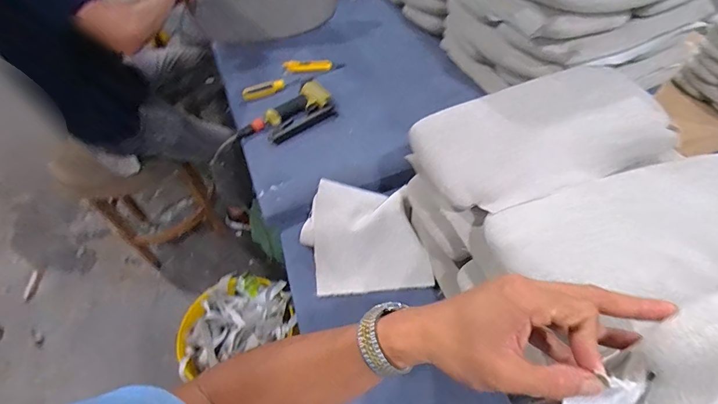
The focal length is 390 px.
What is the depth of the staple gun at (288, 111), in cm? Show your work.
Endpoints: (238, 138), (328, 91)
Actual size ≈ 25.5 cm
Size in pixels = √((328 − 238)² + (138 − 91)²) = 102 px
Distance = focal length × actual size ÷ size in pixels = 390 × 25.5 ÷ 102 = 97.5 cm
